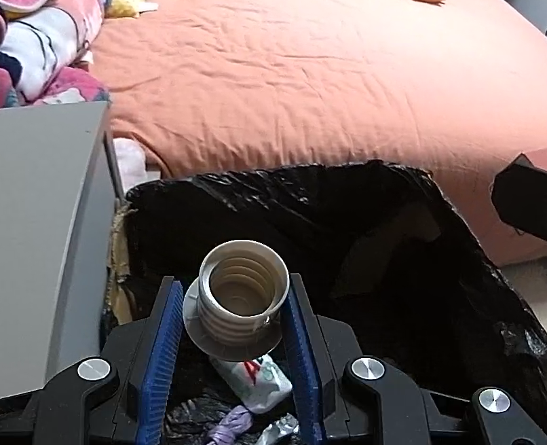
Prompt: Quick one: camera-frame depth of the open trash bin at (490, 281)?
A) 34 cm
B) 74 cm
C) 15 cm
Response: A)

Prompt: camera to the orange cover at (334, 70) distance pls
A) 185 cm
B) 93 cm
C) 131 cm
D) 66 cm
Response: B)

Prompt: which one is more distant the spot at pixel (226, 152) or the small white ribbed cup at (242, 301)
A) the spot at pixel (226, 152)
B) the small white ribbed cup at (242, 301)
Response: A)

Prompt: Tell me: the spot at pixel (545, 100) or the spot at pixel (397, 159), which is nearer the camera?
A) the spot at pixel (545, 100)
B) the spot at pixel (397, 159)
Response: B)

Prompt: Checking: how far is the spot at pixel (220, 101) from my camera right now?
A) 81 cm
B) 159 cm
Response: A)

